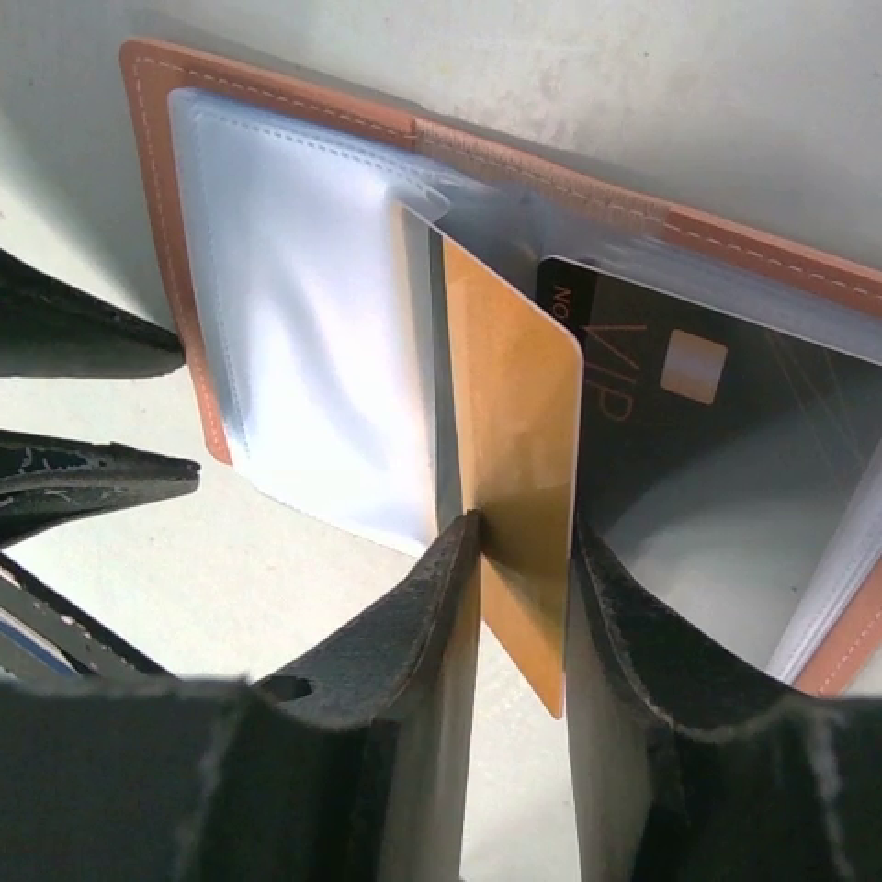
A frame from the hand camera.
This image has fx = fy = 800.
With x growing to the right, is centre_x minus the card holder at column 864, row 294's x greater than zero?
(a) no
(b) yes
(a) no
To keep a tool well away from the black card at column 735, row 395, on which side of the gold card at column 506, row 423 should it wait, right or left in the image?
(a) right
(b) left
(b) left
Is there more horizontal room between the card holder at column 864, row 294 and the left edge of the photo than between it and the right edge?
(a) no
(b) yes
(b) yes
